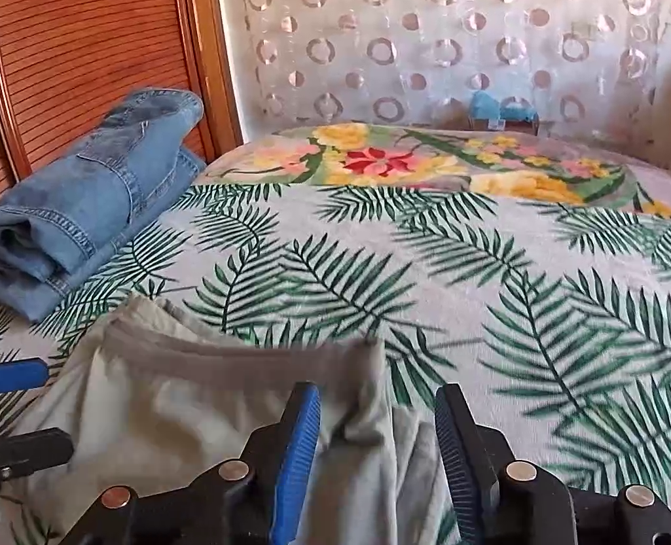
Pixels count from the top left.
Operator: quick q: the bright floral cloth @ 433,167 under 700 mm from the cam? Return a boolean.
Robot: False
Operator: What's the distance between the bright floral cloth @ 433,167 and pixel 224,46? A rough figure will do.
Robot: Close to 1628 mm.
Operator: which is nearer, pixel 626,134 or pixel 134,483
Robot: Pixel 134,483 is the nearer one.
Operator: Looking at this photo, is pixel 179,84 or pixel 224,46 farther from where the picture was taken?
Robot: Pixel 224,46, it's more distant.
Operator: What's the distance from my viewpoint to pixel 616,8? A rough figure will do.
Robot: 1188 mm from the camera.
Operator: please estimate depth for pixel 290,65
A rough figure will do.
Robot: 1958 mm or so.
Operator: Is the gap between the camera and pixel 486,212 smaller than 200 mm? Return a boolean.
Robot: False
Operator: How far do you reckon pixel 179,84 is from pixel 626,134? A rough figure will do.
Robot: The distance is about 1884 mm.
